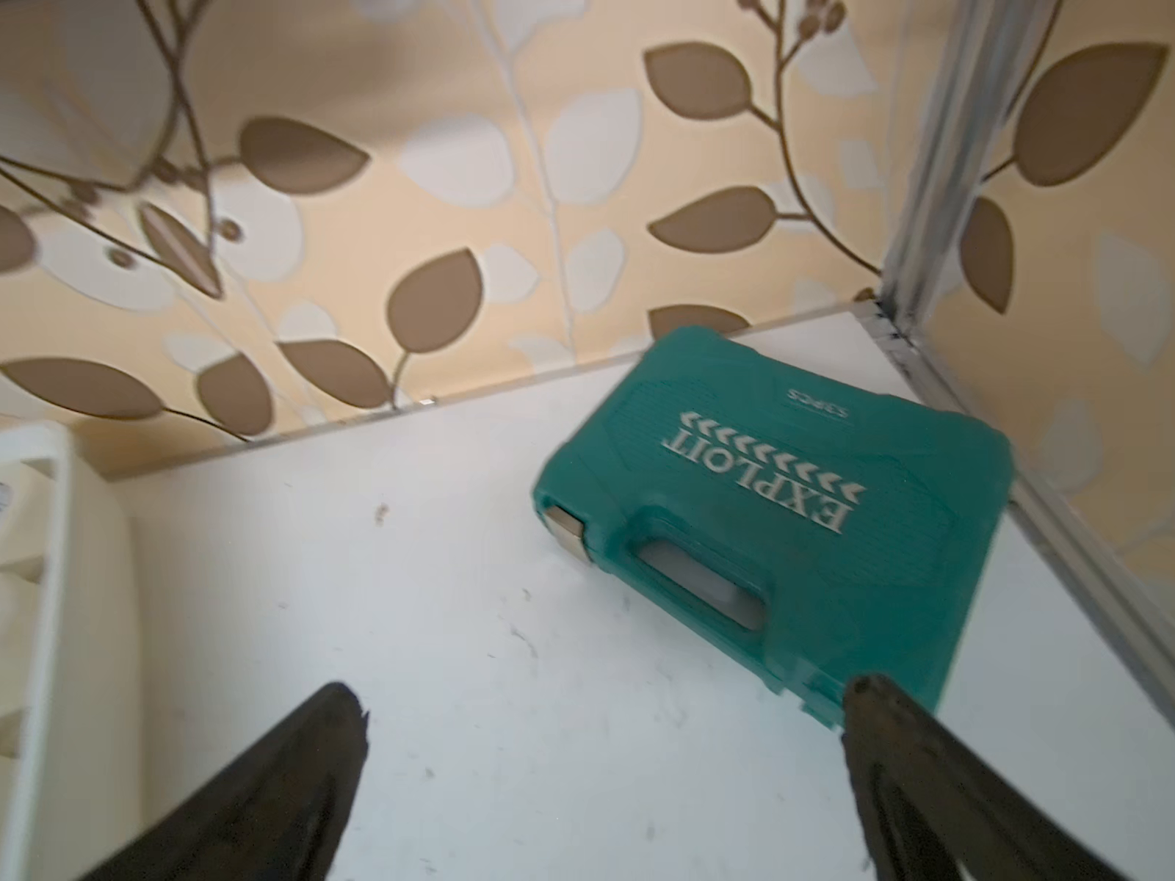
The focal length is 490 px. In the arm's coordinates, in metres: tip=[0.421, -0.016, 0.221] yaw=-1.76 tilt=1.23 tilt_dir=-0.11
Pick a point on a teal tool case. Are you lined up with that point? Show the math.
Teal tool case: at (780, 519)
Spot straight below the gripper: (688, 850)
Gap right in the image ≈ 0.072 m
Gap up in the image ≈ 0.134 m
Image right, in the arm's axes = (cos(yaw), sin(yaw)) = (cos(-1.76), sin(-1.76)) = (-0.188, -0.982)
Image up, in the arm's axes = (-sin(yaw), cos(yaw)) = (0.982, -0.188)
Move = gap right × image right + gap up × image up = 0.072 × (-0.188, -0.982) + 0.134 × (0.982, -0.188) = (0.118, -0.096) m
Target = tip + move = (0.421, -0.016) + (0.118, -0.096) = (0.539, -0.112) m
Distance to move = √(0.118² + (-0.096)²) = 0.152 m
Lined up (within 0.02 m)? 0.152 ≥ 0.02, so no
